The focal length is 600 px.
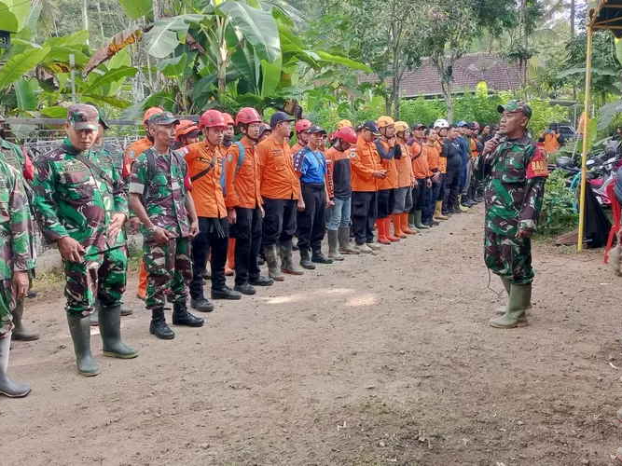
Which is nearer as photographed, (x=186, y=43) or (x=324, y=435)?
(x=324, y=435)

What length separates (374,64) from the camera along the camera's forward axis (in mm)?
14768

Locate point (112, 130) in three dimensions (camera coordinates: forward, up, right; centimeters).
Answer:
(925, 156, -303)

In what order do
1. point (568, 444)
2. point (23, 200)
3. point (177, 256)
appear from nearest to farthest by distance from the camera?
1. point (568, 444)
2. point (23, 200)
3. point (177, 256)

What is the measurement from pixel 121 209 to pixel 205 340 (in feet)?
4.71

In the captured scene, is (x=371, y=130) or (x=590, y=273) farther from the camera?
(x=371, y=130)

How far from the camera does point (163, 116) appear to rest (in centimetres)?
524

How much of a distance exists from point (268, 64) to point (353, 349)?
610 cm

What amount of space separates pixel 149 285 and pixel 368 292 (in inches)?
106

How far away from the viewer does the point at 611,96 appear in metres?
17.6

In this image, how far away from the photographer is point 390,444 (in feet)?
11.2

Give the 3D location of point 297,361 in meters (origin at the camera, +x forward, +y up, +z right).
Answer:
(4.81, -1.02, -0.11)

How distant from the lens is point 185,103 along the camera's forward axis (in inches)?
401

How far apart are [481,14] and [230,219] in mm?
14751

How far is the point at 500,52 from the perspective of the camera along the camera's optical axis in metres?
21.7

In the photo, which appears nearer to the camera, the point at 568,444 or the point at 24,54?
the point at 568,444

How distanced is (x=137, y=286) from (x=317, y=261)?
8.78 feet

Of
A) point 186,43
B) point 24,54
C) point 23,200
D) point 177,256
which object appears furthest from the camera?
point 186,43

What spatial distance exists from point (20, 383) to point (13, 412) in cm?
43

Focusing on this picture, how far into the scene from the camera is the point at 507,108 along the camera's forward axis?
5.39 meters

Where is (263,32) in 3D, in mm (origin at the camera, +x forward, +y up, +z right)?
(8331, 2771, -655)

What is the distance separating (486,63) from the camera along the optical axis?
86.8ft

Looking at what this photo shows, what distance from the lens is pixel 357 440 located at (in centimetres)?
346
